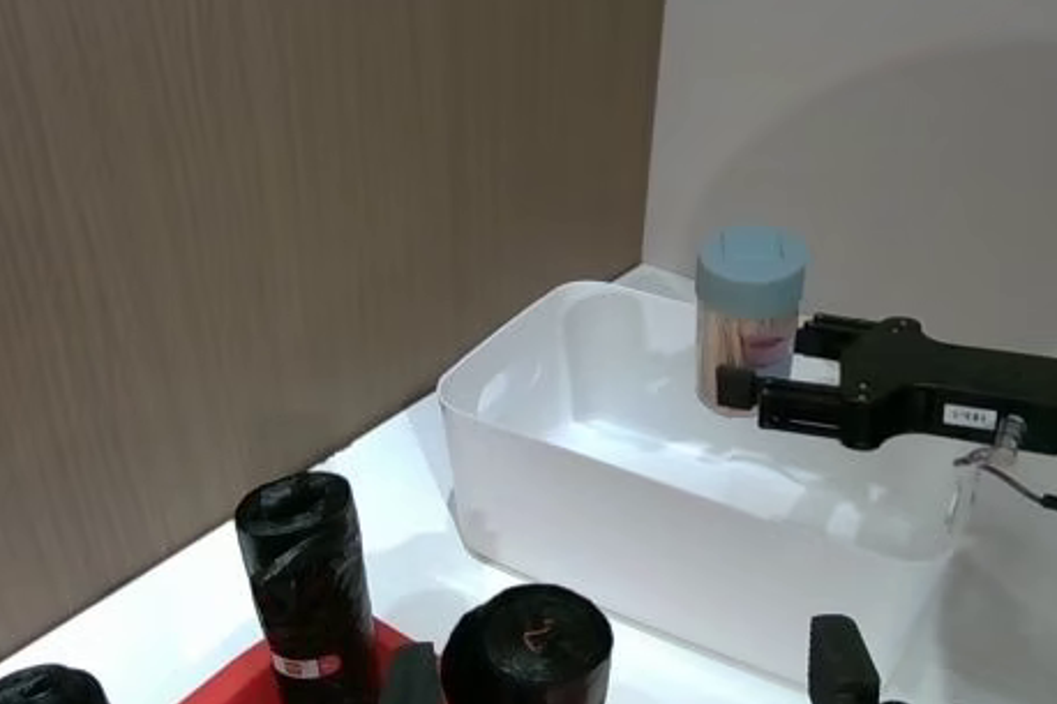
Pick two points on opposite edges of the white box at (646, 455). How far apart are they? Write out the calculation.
Real span: about 29.6 cm
Endpoints: (449, 373), (938, 578)
Span in the image = sqrt((938 - 449)^2 + (578 - 373)^2) = 530 px
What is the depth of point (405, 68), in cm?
59.8
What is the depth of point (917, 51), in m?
0.727
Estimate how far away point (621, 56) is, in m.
0.804
